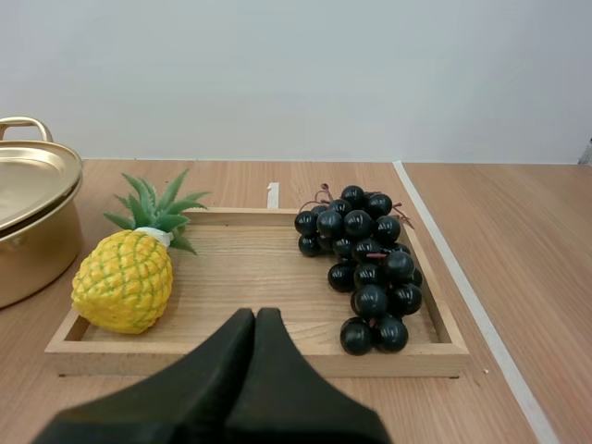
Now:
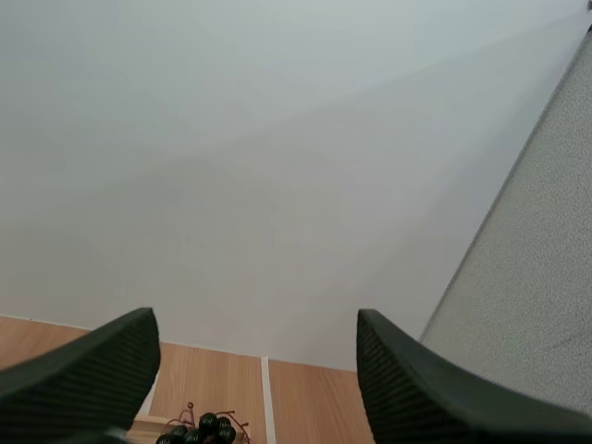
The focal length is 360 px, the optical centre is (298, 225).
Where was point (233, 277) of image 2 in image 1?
[340, 51]
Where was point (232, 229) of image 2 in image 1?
out of view
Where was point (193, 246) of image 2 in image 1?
[281, 13]
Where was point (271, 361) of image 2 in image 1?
[405, 164]
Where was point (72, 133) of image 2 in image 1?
out of view
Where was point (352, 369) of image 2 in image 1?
[513, 161]
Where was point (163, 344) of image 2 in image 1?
[275, 162]
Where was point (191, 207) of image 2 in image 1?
out of view
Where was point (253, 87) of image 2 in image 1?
out of view
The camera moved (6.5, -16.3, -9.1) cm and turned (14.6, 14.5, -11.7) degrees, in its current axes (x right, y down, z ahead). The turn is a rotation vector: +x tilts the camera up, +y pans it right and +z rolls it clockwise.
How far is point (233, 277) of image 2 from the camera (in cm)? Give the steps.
Same point in image 1: (340, 51)
Lens distortion: small
Without the rotation = (340, 51) rotated by (-14.6, -14.5, 11.7) degrees = (272, 156)
Shift in y = 156 − 277 = -121 px
Pixels from centre = 156 − 225 = -69 px
Depth = (focal length × move down − pixels from centre × move ahead) ÷ shift = (360 × (-16.3) − (-69) × (-9.1)) ÷ (-121) = (-5868 − 627.9) ÷ (-121) = -6495.9 ÷ (-121) = 53.7 cm
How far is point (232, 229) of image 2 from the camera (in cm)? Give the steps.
Same point in image 1: out of view, so can't triangulate
Depth by eye ≈ 50.1 cm
